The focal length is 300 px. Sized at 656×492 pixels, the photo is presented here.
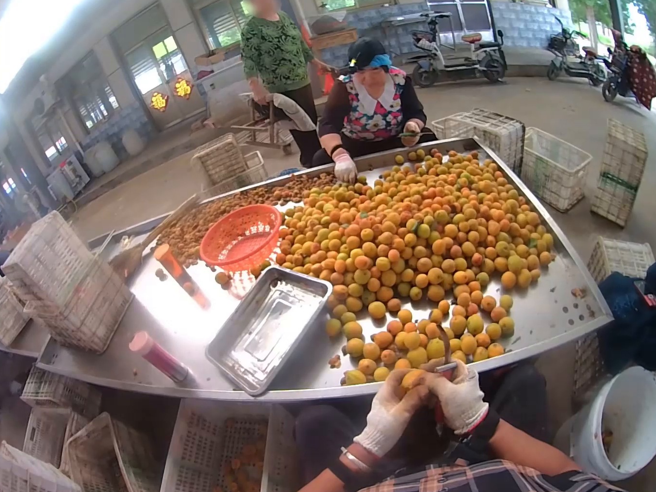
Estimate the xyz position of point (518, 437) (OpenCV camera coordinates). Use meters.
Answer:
(0.274, 0.263, 0.284)

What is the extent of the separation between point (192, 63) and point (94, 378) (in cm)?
403.7

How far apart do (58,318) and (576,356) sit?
1887 mm

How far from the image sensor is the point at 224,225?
1181 millimetres

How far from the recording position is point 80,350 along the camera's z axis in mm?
930

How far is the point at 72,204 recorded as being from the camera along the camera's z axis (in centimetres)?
381.4

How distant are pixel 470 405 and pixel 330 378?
38.9 cm

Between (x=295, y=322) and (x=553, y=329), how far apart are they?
0.674m

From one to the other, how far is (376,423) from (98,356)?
3.824 feet

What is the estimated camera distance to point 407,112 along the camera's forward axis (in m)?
1.271

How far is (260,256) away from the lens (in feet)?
3.148

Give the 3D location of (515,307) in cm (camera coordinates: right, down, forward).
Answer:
(48.6, 15.6, 63.8)

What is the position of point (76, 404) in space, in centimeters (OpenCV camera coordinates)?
(-124.8, 81.0, 91.6)

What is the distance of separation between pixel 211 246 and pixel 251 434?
2.456 ft

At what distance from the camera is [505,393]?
474mm

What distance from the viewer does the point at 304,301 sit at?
800 mm

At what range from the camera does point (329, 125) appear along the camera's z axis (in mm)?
1238

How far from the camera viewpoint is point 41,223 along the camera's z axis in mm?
707
